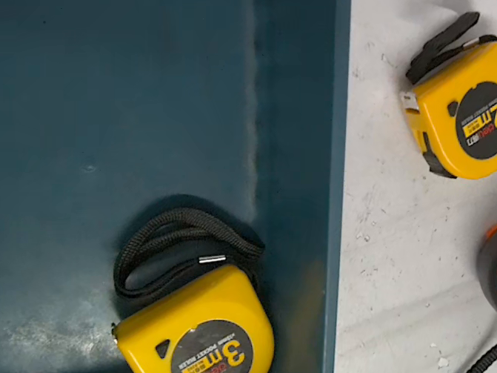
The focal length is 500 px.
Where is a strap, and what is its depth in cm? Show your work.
Position in the image: (184, 224)
Endpoints: (114, 264), (249, 239)
Apparent span = √((249 − 114)² + (264 − 239)²) = 137 px
Actual span ≈ 5.7 cm
Depth = focal length × actual span ÷ apparent span = 500 × 5.7 ÷ 137 = 20.8 cm
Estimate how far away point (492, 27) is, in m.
0.264
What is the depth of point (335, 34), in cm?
16.1
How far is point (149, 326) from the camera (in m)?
0.201
